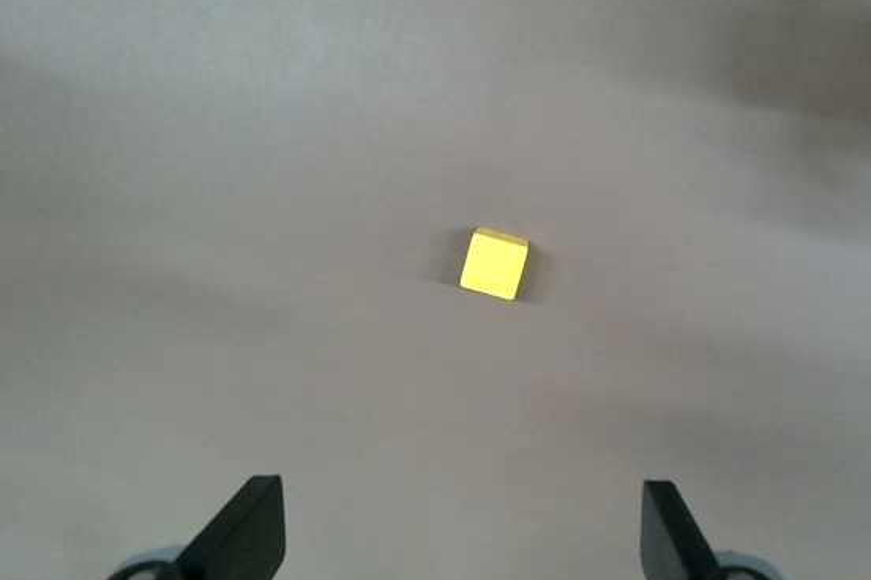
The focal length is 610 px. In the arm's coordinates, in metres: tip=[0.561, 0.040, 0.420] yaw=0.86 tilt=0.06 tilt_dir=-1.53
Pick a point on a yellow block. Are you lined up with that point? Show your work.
Yellow block: at (496, 256)
Spot straight below the gripper: (512, 273)
Offset right in the image: about -0.014 m
Offset up in the image: about 0.015 m
Image right, in the arm's axes = (cos(yaw), sin(yaw)) = (cos(0.86), sin(0.86)) = (0.652, 0.758)
Image up, in the arm's axes = (-sin(yaw), cos(yaw)) = (-0.758, 0.652)
Move = offset right * image right + offset up * image up = -0.014 * (0.652, 0.758) + 0.015 * (-0.758, 0.652) = (-0.020, -0.001) m
Goal = tip + move = (0.561, 0.040) + (-0.020, -0.001) = (0.541, 0.039) m
Length of the move = sqrt((-0.020)^2 + (-0.001)^2) = 0.02002 m
Lined up (within 0.02 m)? 0.02002 >= 0.02, so no
